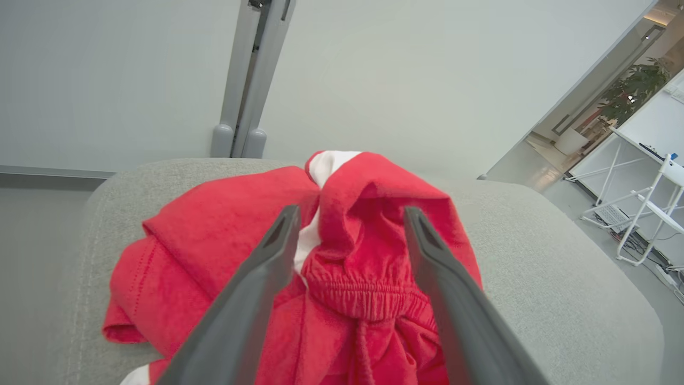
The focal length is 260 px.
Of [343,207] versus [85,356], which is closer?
[343,207]

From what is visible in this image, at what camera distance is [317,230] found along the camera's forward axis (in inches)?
5.50

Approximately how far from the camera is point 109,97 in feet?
1.420

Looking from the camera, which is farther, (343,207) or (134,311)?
(134,311)

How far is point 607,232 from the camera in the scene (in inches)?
99.71

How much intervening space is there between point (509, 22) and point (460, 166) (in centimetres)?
50.7

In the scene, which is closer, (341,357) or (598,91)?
(341,357)

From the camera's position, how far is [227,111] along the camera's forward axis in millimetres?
532

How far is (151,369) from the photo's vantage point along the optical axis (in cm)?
13.7

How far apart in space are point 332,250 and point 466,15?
25.18 inches

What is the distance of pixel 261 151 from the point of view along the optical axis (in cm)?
62.2

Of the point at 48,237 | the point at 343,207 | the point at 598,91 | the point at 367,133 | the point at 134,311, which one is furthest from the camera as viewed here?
the point at 598,91

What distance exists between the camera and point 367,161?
0.147 metres

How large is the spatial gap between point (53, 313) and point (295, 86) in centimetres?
48.9

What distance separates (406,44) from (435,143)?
0.369 meters

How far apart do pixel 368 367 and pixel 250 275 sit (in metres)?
0.093

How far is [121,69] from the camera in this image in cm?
41.1

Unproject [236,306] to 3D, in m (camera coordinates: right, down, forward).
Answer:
(-0.026, 0.029, 0.065)

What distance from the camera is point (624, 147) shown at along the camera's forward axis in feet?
9.261

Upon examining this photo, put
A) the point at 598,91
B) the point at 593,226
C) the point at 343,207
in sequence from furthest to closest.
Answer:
the point at 598,91 > the point at 593,226 > the point at 343,207

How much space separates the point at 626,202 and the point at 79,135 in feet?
13.585

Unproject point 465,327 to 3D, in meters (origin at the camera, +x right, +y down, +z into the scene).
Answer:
(0.029, 0.032, 0.061)

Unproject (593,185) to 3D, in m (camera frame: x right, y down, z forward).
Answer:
(3.065, -0.087, 3.078)
